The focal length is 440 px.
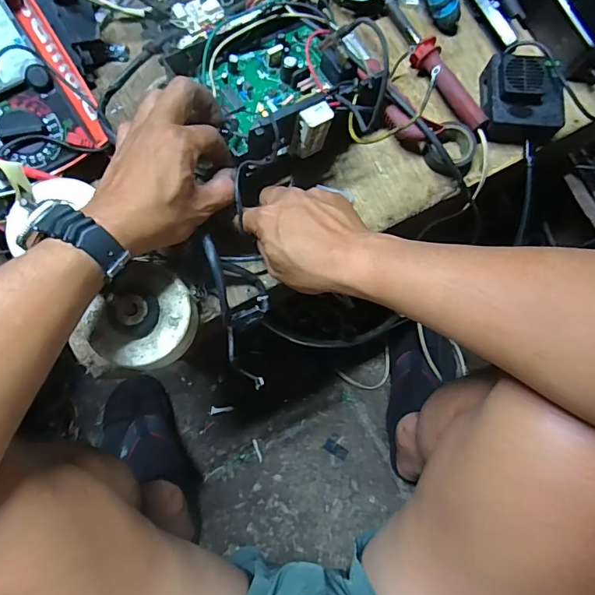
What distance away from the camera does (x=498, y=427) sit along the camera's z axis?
0.266 metres

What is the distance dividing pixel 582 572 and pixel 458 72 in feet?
1.514

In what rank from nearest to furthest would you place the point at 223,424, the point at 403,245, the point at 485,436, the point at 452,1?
the point at 485,436
the point at 403,245
the point at 452,1
the point at 223,424

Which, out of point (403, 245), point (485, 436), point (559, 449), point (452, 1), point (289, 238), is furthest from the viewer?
point (452, 1)

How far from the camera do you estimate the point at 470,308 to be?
0.255 m

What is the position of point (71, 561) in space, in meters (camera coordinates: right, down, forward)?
(-0.142, 0.165, 0.277)

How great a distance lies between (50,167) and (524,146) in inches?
18.56

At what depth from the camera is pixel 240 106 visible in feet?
1.429

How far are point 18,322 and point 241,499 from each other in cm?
54.6

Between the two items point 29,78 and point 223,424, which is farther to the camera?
point 223,424

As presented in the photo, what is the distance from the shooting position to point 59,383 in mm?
649

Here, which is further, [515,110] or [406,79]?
[406,79]

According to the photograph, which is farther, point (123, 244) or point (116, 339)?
point (116, 339)

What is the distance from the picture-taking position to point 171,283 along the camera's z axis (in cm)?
38.2

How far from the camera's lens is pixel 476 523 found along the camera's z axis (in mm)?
275

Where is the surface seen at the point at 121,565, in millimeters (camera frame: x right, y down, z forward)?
(-123, 187, 308)

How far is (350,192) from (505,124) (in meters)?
0.166

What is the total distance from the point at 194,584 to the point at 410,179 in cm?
42.8

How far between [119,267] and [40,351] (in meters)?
0.074

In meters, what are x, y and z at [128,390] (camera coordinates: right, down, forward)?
(-0.268, 0.147, 0.701)

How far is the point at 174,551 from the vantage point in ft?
1.248

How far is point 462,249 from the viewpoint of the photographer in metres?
0.282

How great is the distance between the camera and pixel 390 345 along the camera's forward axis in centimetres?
74.0
